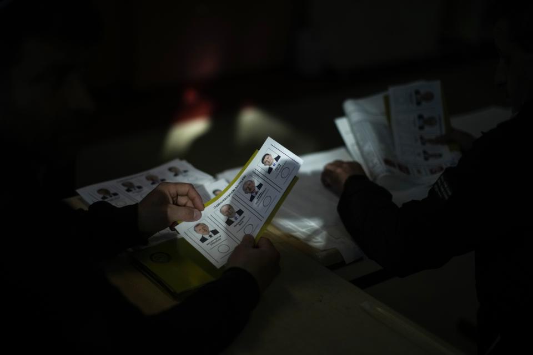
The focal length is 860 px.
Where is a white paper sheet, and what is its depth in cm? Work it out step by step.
Pixel: (242, 203)
Endpoints: (199, 251), (290, 151)
Size in the image = √((290 - 199)² + (251 - 151)²) = 135 px
Physical size ≈ 20.1 cm
Distance = focal length × physical size / size in the image = 860 × 20.1 / 135 = 128.0 cm
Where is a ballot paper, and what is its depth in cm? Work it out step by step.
Pixel: (145, 186)
Endpoints: (83, 198), (226, 181)
Size in the image = √((226 - 83)² + (198 - 181)²) = 144 px
Physical size ≈ 24.9 cm
Distance = focal length × physical size / size in the image = 860 × 24.9 / 144 = 148.7 cm
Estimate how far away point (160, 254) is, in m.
1.297
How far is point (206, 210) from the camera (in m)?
1.314
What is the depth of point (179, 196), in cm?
133.3
